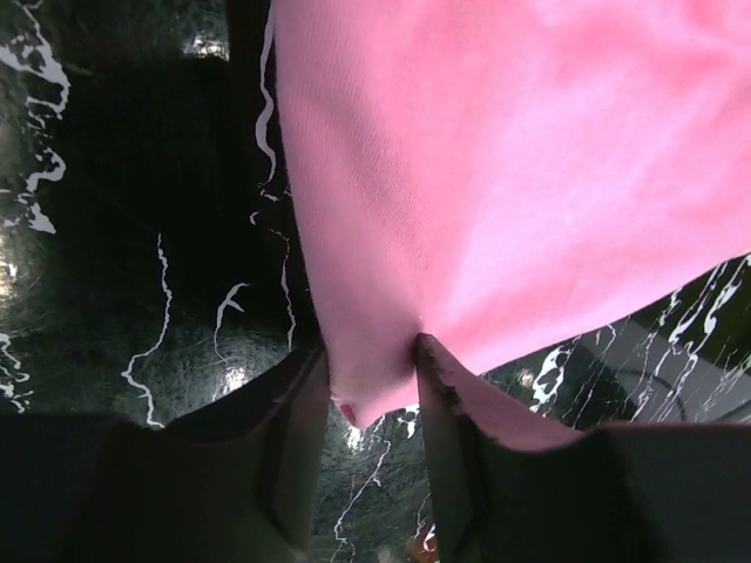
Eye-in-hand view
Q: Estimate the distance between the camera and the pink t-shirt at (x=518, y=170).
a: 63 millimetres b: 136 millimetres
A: b
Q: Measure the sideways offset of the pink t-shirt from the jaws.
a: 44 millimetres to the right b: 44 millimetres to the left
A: a
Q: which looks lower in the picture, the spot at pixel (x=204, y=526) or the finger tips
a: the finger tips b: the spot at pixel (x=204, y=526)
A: b
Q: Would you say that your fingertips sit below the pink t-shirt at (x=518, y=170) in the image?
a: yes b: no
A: a
